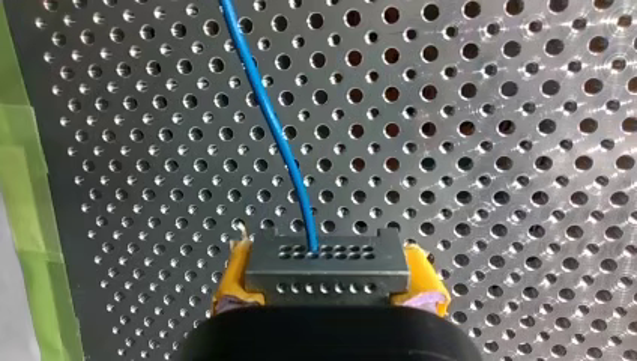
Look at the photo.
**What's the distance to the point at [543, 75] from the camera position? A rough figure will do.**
around 233 millimeters

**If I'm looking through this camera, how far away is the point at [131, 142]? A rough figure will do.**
around 291 millimeters

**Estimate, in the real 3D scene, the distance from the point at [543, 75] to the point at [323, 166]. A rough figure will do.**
around 128 millimeters

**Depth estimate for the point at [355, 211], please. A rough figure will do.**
around 278 millimeters

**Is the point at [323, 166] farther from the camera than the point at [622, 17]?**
yes

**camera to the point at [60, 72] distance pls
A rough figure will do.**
around 285 millimeters

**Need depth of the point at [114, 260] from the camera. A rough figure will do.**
around 327 millimeters

